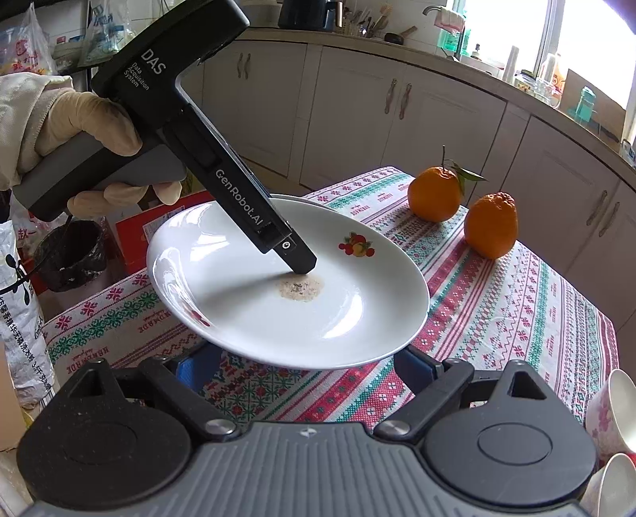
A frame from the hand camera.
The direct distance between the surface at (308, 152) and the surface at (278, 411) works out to 127 cm.
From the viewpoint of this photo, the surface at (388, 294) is 17 cm away.
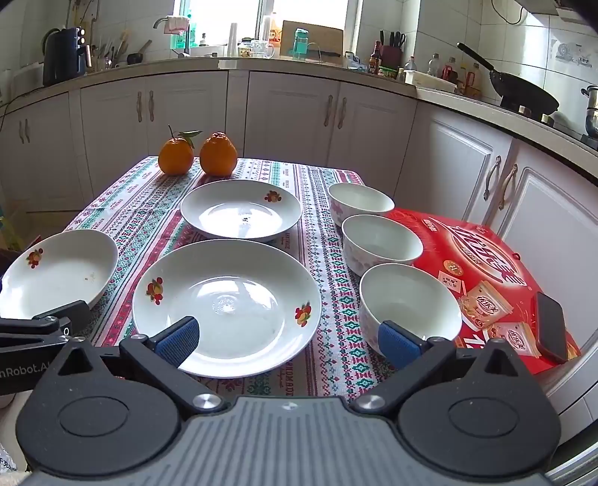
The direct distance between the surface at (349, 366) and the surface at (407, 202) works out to 114 cm.
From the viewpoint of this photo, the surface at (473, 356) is 7 cm away.
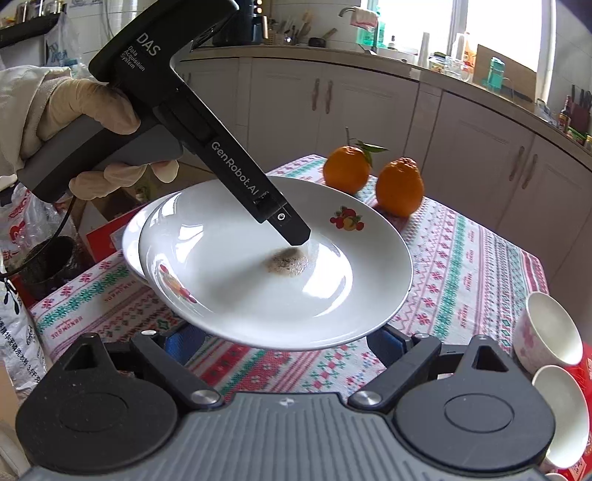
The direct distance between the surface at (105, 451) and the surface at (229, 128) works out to 147 cm.
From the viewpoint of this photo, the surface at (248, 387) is 19 cm away.
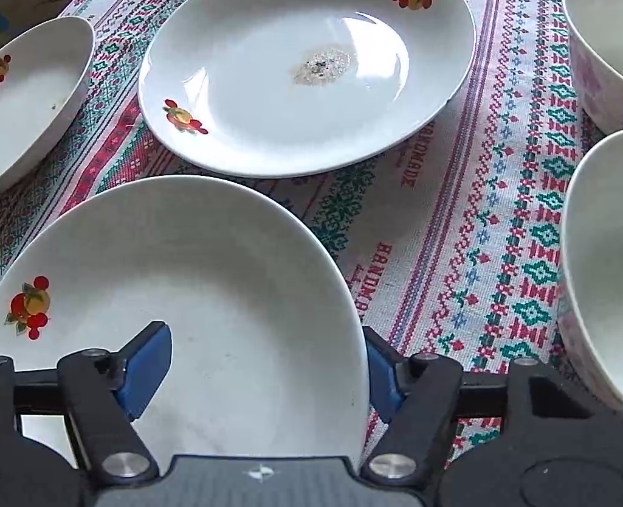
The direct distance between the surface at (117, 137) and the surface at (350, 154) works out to 15 cm.
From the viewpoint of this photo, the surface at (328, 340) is 14 cm away.
